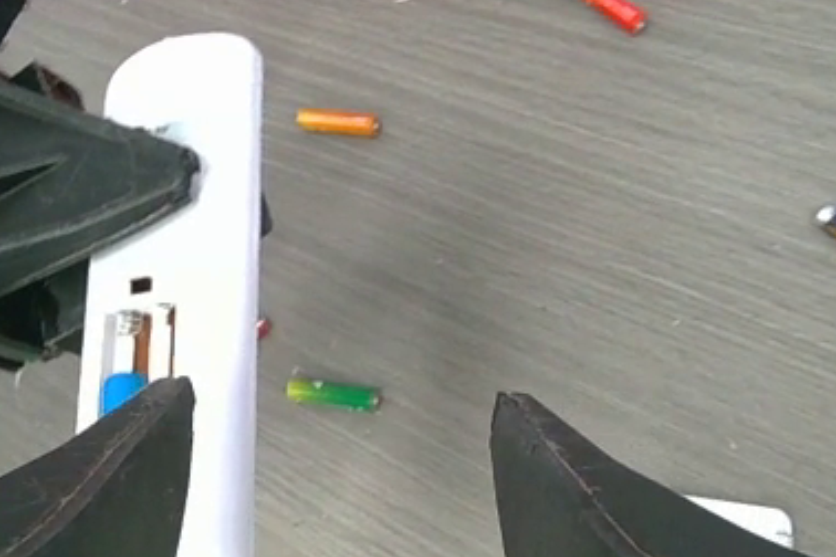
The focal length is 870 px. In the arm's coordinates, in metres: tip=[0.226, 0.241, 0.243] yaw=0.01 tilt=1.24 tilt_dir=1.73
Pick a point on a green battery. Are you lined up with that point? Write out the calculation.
Green battery: at (315, 392)
Where the gripper would land if lowered vertically: (566, 519)
Error right in the image ~ -0.106 m
Error up in the image ~ 0.058 m
Image right, in the arm's axes = (cos(yaw), sin(yaw)) = (cos(0.01), sin(0.01)) = (1.000, 0.010)
Image up, in the arm's axes = (-sin(yaw), cos(yaw)) = (-0.010, 1.000)
Move = error right * image right + error up * image up = -0.106 * (1.000, 0.010) + 0.058 * (-0.010, 1.000) = (-0.107, 0.057) m
Goal = tip + move = (0.226, 0.241) + (-0.107, 0.057) = (0.119, 0.298) m
Distance to move = sqrt((-0.107)**2 + 0.057**2) = 0.121 m
Lined up (within 0.02 m)? 0.121 >= 0.02, so no
